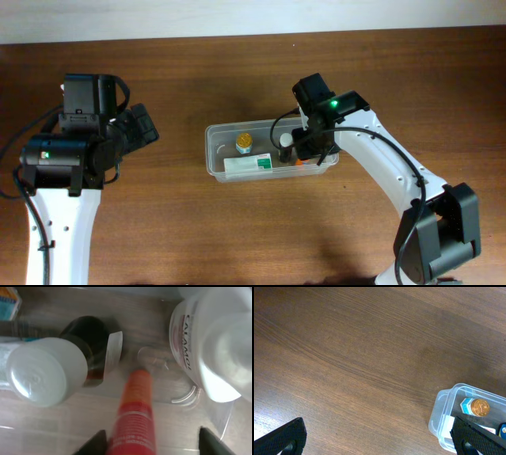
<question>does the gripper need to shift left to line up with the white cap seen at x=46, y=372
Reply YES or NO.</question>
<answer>YES</answer>
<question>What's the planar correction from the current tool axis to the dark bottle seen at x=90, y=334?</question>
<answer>Just 1.4 in left and 2.0 in up.</answer>
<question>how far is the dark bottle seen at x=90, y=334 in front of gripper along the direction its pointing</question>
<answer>Looks like 1.5 in.</answer>
